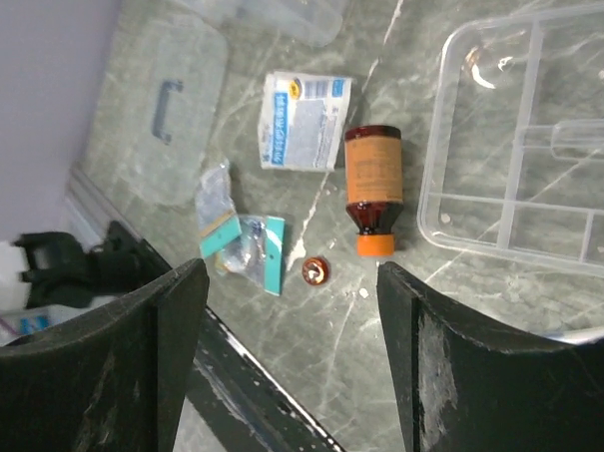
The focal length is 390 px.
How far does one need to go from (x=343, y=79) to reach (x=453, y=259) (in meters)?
0.175

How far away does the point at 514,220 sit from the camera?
265 mm

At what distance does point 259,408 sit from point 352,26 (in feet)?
1.270

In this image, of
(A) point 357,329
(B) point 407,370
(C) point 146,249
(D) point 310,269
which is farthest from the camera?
(C) point 146,249

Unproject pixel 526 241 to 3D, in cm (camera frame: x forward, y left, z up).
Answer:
(26.1, -15.1, -1.1)

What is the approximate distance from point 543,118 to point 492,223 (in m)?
0.077

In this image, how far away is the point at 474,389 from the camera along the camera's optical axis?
64 millimetres

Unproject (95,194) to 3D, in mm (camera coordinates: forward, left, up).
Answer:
(661, 348, 54)

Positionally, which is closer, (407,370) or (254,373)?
(407,370)

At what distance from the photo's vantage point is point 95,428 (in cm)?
7.2

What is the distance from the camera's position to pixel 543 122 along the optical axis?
10.05 inches

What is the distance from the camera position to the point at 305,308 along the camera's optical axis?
378 mm

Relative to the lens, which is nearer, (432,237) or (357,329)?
(432,237)

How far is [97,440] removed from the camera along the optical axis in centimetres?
7.4

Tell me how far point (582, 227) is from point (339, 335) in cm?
20.6

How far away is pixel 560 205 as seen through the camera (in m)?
0.249

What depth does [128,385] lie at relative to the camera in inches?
3.32

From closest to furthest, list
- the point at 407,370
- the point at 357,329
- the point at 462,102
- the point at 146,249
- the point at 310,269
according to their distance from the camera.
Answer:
the point at 407,370
the point at 462,102
the point at 357,329
the point at 310,269
the point at 146,249

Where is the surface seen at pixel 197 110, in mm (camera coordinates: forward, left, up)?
(491, 132, 145)

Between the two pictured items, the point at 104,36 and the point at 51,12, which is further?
the point at 104,36

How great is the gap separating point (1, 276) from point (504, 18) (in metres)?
0.515

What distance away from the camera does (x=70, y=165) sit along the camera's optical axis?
2.332 feet

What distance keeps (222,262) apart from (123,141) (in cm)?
31.3
